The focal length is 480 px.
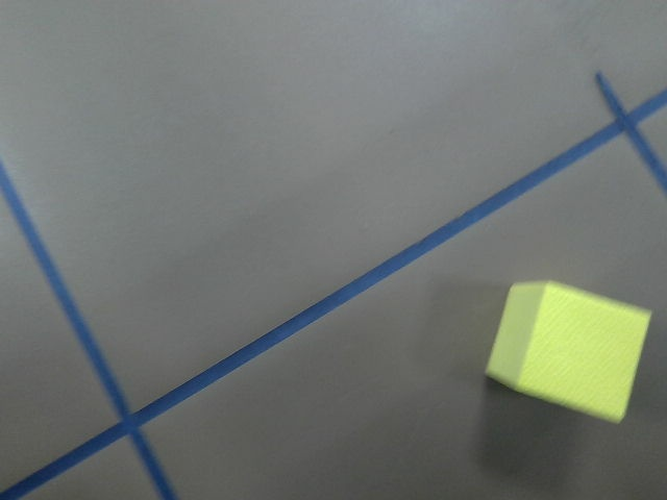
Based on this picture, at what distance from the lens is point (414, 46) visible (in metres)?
0.352

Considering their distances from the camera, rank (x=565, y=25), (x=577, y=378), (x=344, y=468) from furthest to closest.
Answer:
(x=565, y=25) > (x=344, y=468) > (x=577, y=378)

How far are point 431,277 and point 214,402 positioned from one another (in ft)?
0.570

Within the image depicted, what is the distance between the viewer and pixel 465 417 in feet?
1.073

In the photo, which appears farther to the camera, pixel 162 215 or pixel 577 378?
pixel 162 215

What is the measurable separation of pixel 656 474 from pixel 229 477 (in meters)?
0.284

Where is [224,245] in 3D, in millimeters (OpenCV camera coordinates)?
(-78, -5, 345)

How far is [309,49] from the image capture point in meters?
0.355

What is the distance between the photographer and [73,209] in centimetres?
35.2

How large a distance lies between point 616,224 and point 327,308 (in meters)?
0.208

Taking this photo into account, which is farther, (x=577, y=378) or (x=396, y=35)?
(x=396, y=35)

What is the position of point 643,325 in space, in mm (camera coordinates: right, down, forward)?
(173, 41, 270)

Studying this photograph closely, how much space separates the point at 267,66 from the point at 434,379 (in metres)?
0.254

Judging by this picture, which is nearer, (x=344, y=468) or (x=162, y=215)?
(x=344, y=468)

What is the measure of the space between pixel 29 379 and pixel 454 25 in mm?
396

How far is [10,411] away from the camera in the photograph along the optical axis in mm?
339

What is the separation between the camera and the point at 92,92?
1.180 ft

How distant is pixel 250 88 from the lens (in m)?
0.355

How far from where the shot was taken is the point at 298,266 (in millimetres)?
341

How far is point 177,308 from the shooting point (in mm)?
342

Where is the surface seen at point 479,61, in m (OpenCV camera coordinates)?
(0.105, -0.137, 0.349)

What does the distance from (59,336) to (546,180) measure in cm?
36.0

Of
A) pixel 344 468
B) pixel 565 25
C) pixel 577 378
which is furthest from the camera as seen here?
pixel 565 25
